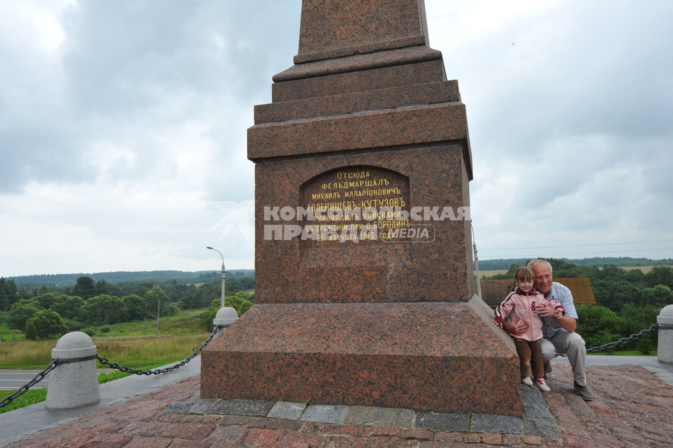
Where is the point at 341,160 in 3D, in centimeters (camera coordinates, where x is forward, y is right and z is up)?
(423, 5, 61)

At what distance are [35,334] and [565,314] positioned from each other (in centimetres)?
5781

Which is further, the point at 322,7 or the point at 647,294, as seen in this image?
the point at 647,294

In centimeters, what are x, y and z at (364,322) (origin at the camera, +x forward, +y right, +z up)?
(368, 24, -83)

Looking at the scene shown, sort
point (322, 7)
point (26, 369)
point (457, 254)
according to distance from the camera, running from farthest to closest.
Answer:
point (26, 369), point (322, 7), point (457, 254)

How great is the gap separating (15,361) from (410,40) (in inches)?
1602

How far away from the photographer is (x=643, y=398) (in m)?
3.95

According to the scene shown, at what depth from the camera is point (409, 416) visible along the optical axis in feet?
10.2

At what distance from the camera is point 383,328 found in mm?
3588

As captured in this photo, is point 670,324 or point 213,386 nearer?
point 213,386

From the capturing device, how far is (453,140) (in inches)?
155

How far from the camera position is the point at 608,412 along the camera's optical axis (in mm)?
3371

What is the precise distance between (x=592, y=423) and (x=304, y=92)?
12.7 feet

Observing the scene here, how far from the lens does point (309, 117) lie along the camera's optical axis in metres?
4.41

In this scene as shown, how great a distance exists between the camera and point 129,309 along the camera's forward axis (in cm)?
6544

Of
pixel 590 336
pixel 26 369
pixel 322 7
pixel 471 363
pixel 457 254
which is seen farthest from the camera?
pixel 26 369

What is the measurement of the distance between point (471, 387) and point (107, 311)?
7085cm

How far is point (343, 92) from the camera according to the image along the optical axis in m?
4.52

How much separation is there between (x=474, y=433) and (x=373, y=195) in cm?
221

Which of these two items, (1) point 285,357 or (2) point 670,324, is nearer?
(1) point 285,357

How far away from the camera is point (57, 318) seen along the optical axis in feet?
162

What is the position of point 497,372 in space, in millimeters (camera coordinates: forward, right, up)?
(3102, 1148, -1055)

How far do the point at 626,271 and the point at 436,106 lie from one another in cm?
4943
